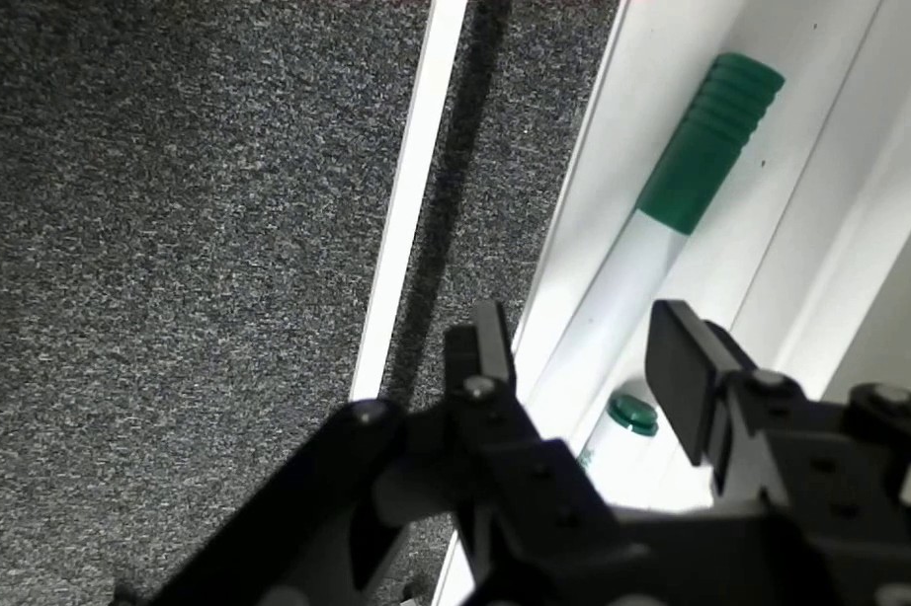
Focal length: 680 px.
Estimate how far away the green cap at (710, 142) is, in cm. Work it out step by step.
True size ≈ 1.7 cm
Edge pixels: (680, 124), (737, 158)
Size in the image = √((737 − 680)² + (158 − 124)²) = 66 px
Depth = focal length × true size / size in the image = 680 × 1.7 / 66 = 17.5 cm
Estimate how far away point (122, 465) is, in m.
0.89
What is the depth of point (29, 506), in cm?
87.9
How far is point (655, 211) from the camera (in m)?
0.18
